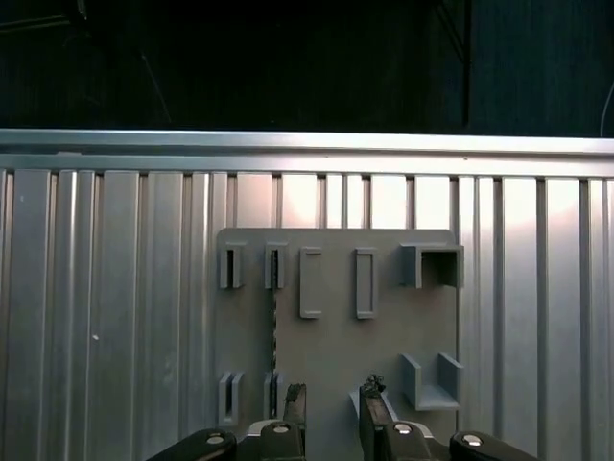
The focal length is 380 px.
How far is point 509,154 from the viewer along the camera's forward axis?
342mm

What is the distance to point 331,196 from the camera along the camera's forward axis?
339 mm

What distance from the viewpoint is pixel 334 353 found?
32.7 cm

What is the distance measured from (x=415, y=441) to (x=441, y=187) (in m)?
0.270

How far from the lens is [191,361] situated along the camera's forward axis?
332 mm

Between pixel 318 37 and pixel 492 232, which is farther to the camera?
pixel 318 37

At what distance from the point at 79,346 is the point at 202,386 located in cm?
11.5

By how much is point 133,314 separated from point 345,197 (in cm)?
21.4

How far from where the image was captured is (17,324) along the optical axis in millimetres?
330

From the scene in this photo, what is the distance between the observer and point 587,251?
34.1cm

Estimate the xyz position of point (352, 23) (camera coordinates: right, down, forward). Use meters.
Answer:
(0.146, -0.658, 1.172)

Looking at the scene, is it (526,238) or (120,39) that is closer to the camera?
(526,238)

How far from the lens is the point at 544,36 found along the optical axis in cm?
120.0

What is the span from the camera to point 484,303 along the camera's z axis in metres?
0.337

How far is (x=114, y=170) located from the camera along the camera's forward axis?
338mm

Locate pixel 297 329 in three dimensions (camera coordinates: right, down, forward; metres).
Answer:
(-0.007, 0.081, 0.327)

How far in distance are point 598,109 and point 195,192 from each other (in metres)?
1.377

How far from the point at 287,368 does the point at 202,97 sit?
1031 millimetres

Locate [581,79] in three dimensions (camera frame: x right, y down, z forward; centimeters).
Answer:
(87.8, -49.7, 119.5)

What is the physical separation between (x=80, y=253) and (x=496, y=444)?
34.3 cm

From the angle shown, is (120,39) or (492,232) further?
(120,39)
